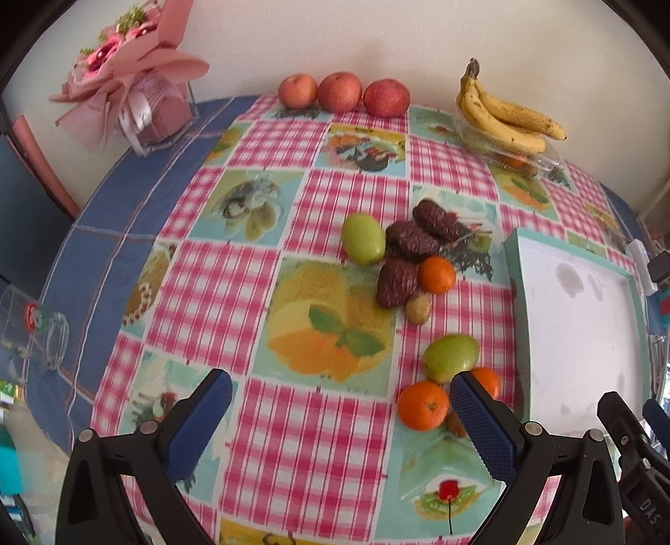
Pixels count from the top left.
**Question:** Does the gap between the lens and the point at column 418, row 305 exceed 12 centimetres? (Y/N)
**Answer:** Y

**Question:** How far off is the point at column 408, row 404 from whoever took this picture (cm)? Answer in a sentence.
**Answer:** In camera coordinates, the point at column 408, row 404 has a depth of 16.3 centimetres.

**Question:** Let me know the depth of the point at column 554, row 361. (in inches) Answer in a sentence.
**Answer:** The point at column 554, row 361 lies at roughly 7.5 inches from the camera.

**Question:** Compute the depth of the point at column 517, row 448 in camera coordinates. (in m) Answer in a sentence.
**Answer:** The distance between the lens and the point at column 517, row 448 is 0.050 metres.

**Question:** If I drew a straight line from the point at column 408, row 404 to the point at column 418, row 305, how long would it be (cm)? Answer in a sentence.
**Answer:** The direct distance between the point at column 408, row 404 and the point at column 418, row 305 works out to 8.0 centimetres.

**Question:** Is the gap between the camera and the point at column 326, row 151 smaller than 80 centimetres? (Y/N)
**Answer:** Y

